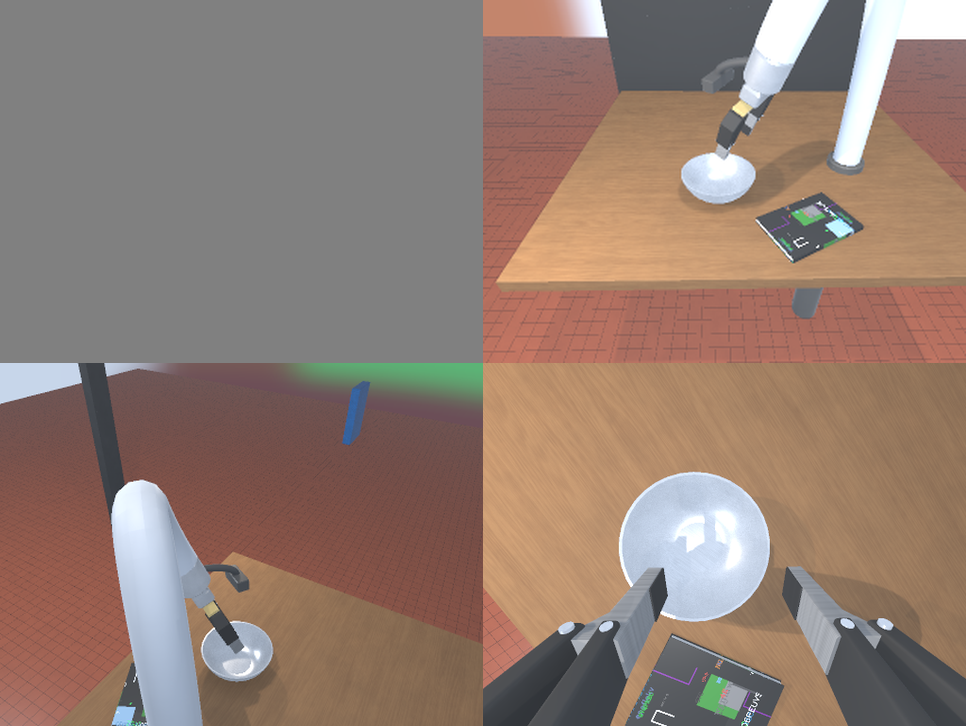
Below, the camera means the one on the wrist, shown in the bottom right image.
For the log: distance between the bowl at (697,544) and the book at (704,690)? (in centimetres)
Around 19.2cm.
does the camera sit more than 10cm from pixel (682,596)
Yes
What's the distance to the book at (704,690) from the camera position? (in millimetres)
Maybe 228mm.
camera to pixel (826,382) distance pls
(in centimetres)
Its depth is about 27.7cm.
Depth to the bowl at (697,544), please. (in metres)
Maybe 0.238m.
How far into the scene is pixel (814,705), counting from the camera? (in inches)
That's 10.4in.
